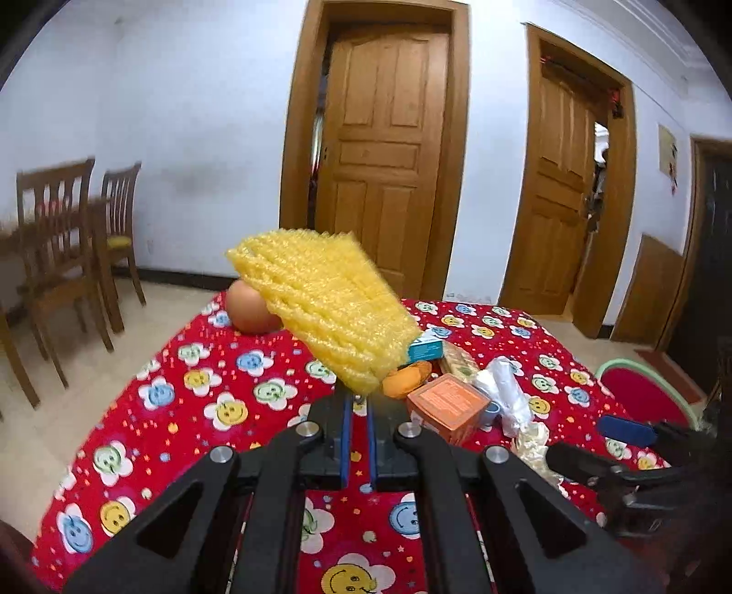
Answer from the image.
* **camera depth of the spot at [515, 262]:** 58.1 inches.
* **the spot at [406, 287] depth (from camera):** 71.8 inches.
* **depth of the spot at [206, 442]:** 6.6 inches.
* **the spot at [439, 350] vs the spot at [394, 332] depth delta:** 6.0 inches.
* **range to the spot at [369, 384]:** 3.9 inches.
